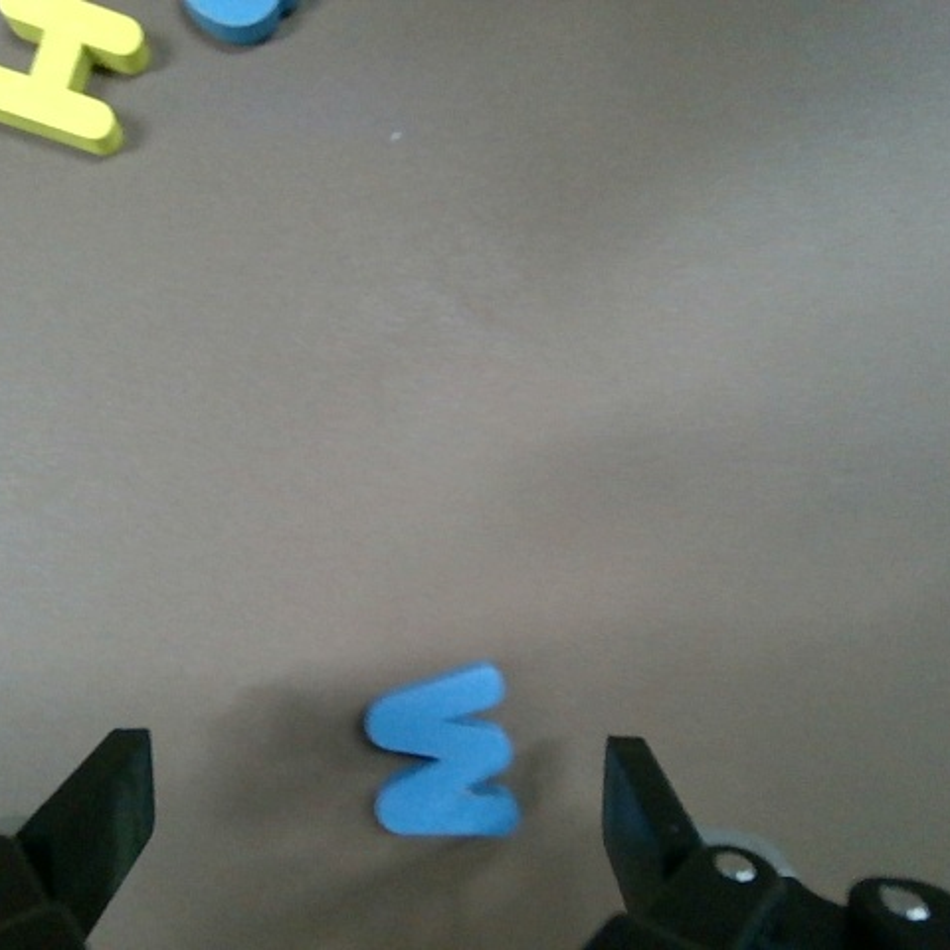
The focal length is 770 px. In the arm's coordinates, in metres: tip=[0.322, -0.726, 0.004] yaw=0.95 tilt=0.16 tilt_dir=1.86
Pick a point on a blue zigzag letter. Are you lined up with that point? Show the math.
Blue zigzag letter: at (446, 796)
Where the gripper would land: (377, 752)
Error right in the image ≈ 0.015 m
Error up in the image ≈ -0.008 m
Image right, in the arm's axes = (cos(yaw), sin(yaw)) = (cos(0.95), sin(0.95)) = (0.582, 0.813)
Image up, in the arm's axes = (-sin(yaw), cos(yaw)) = (-0.813, 0.582)
Move = error right × image right + error up × image up = 0.015 × (0.582, 0.813) + (-0.008) × (-0.813, 0.582) = (0.015, 0.008) m
Goal = tip + move = (0.322, -0.726) + (0.015, 0.008) = (0.337, -0.718) m
Length of the move = √(0.015² + 0.008²) = 0.017 m
Lined up (within 0.02 m)? 0.017 < 0.02, so yes
